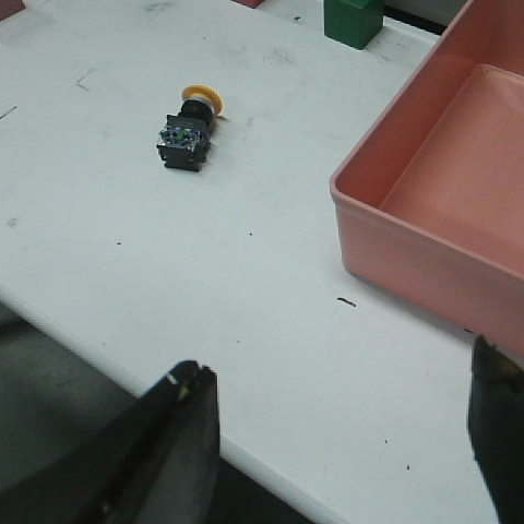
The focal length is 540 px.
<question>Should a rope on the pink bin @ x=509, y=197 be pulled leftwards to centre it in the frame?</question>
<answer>Yes.</answer>
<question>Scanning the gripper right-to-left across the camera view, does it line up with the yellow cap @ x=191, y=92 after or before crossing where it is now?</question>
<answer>After.</answer>
